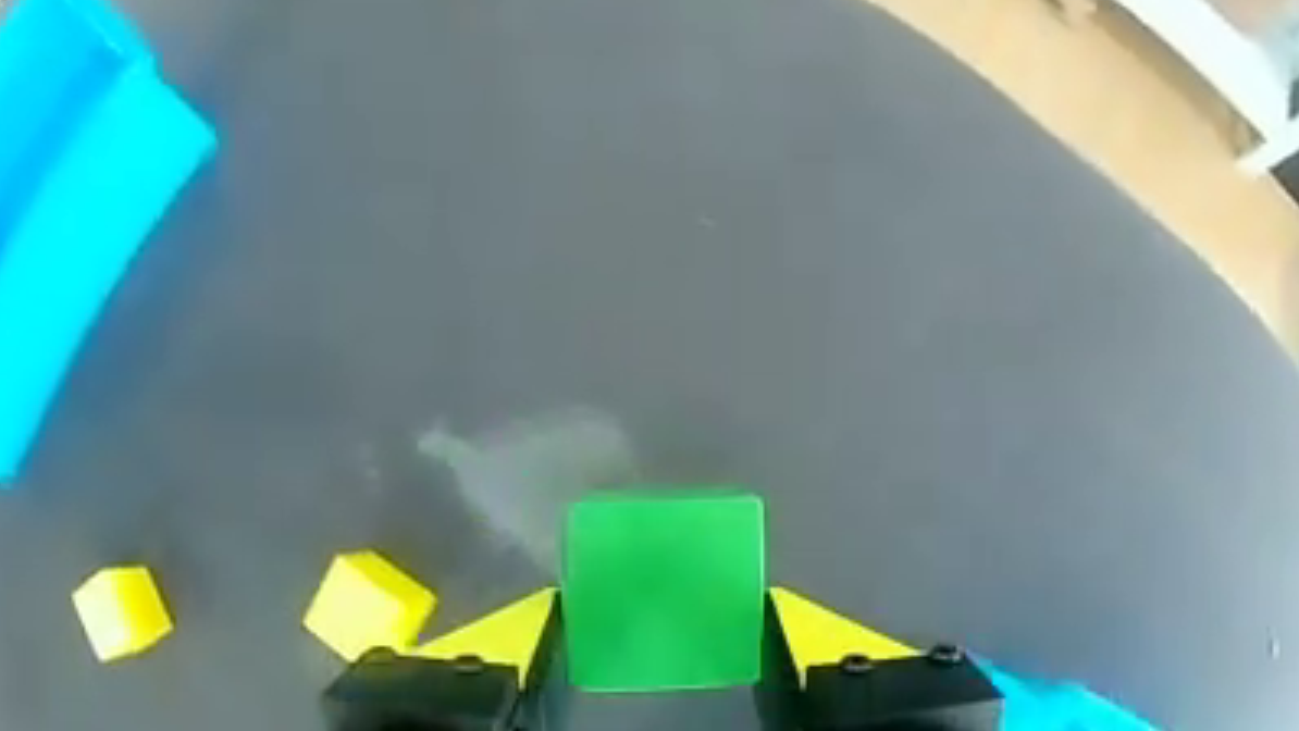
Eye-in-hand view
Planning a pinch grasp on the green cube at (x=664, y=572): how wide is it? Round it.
To fit around the green cube at (x=664, y=572), the fingers should spread 3 centimetres.
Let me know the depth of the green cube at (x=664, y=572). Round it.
Looking through the camera, the green cube at (x=664, y=572) is about 9 centimetres away.
